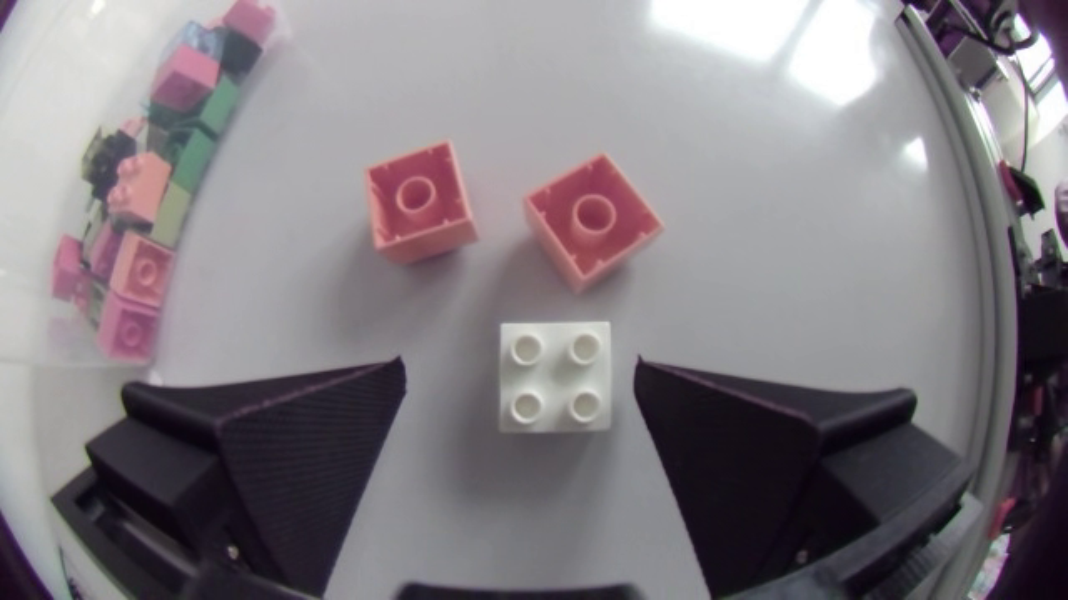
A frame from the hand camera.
proximity winner the white brick at (554, 375) vs the table at (801, 250): The white brick.
estimated depth of the worktop at (801, 199): 13.1 cm.
the white brick at (554, 375) measured width: 3.1 cm.
